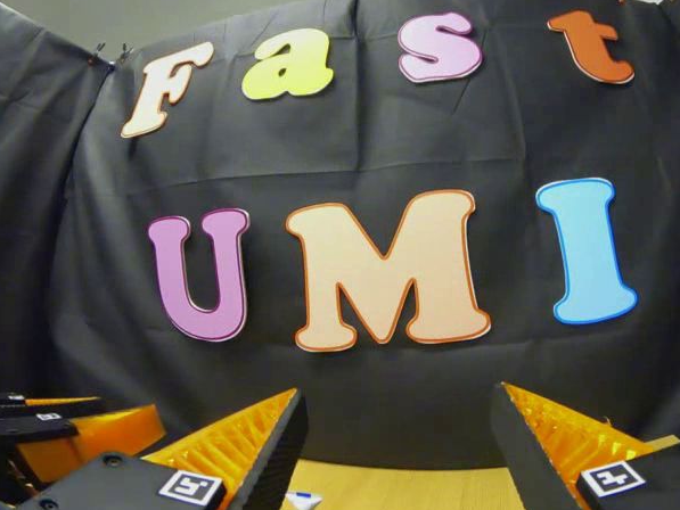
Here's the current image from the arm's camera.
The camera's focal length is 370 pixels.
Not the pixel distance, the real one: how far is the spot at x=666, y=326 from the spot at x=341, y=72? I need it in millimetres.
956mm
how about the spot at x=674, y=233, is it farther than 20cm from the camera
yes
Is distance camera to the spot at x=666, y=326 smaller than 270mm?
no
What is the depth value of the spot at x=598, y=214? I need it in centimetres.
57.1cm
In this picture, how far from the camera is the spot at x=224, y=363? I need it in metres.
0.790m
